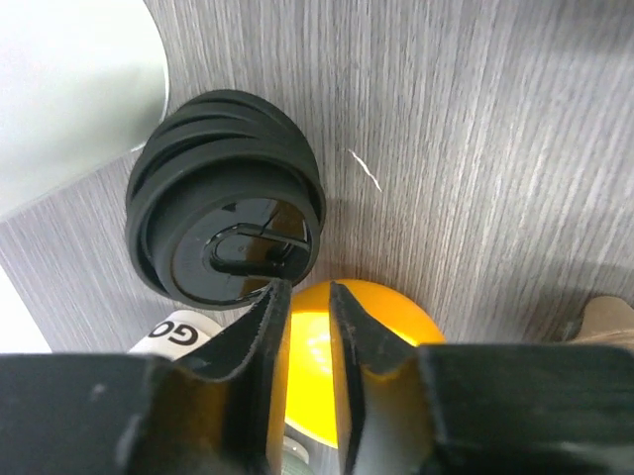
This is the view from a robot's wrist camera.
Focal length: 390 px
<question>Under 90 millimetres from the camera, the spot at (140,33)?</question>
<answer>No</answer>
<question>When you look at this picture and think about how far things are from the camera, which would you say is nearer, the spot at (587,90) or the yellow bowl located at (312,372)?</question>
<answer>The spot at (587,90)</answer>
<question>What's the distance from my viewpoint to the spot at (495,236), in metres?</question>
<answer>0.187 metres</answer>
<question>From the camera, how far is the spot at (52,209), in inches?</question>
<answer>11.1 inches</answer>
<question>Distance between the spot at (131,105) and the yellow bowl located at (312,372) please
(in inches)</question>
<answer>6.9 inches</answer>
